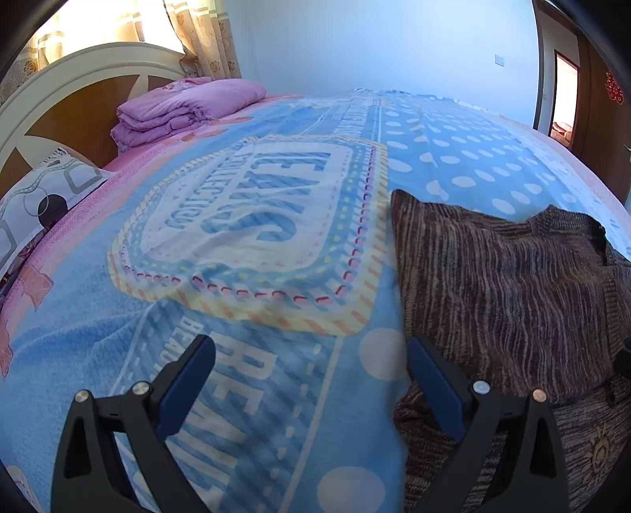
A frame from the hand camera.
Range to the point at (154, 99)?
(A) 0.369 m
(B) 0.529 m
B
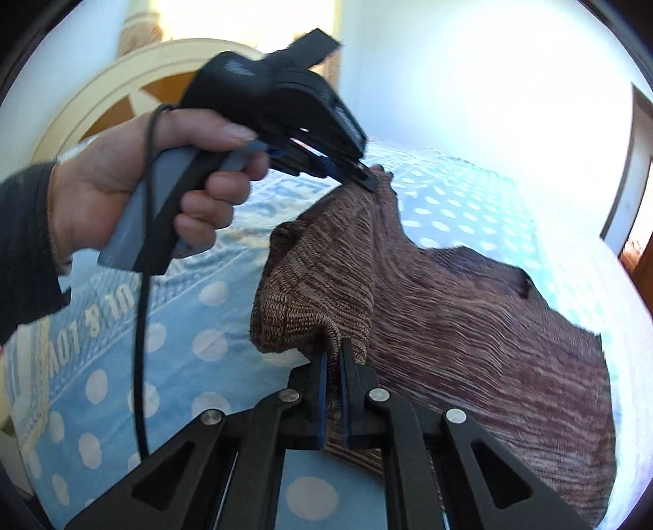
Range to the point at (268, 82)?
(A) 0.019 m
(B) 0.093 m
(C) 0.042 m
B
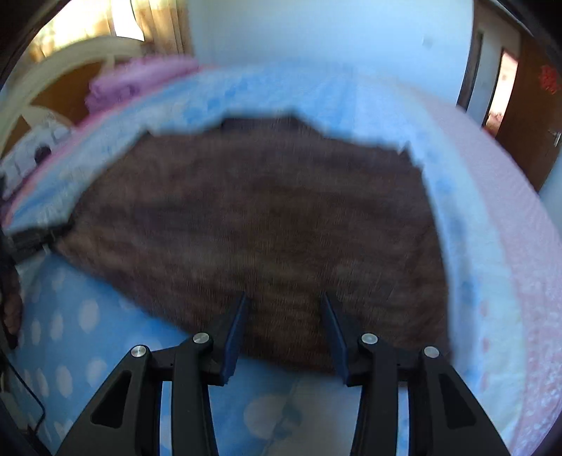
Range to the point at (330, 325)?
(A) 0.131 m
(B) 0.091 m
B
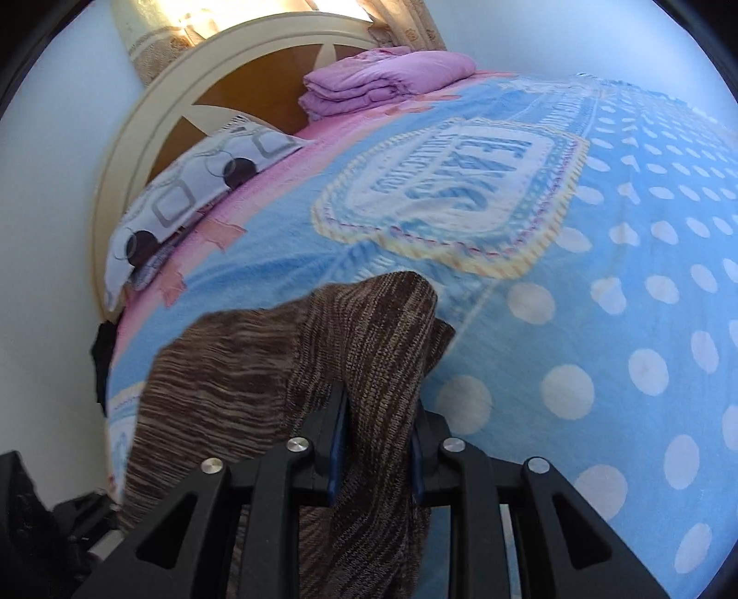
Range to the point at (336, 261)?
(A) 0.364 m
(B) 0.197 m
B
